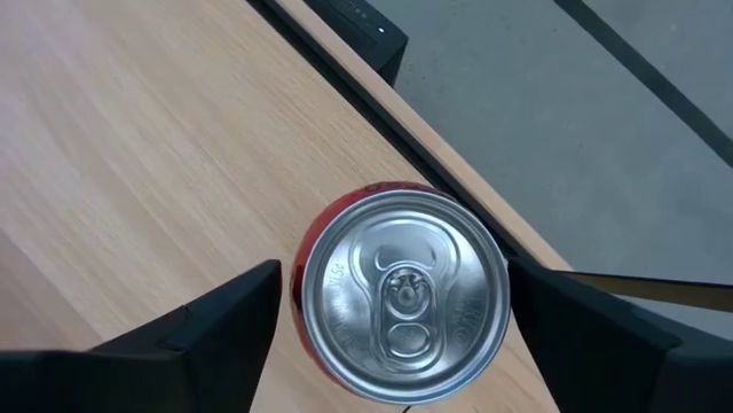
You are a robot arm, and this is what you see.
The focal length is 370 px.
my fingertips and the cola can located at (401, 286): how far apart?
1.0 cm

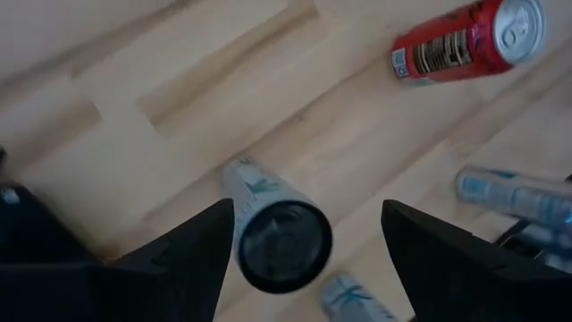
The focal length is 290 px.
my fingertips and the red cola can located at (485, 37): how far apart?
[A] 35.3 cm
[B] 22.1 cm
[B] 22.1 cm

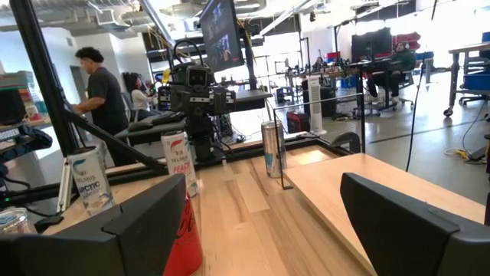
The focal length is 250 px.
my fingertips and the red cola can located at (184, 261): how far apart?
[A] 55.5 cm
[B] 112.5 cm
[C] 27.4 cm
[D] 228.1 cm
[C] 27.4 cm

